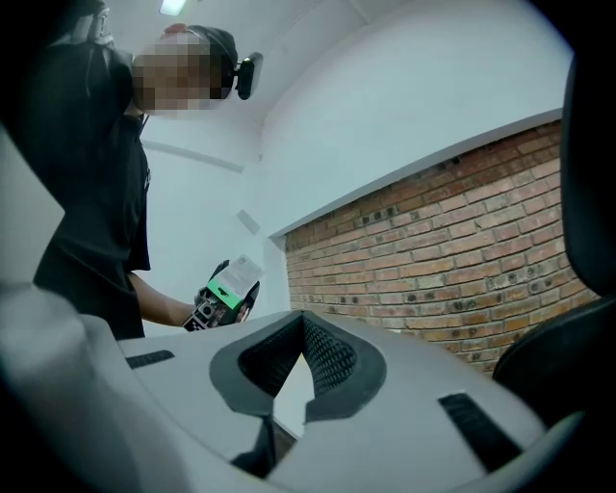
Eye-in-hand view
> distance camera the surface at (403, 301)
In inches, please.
22.3in
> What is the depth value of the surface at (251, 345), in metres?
0.062m
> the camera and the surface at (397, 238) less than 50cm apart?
no
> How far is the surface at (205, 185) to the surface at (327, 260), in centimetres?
115.2cm
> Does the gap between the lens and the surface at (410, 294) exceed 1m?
no
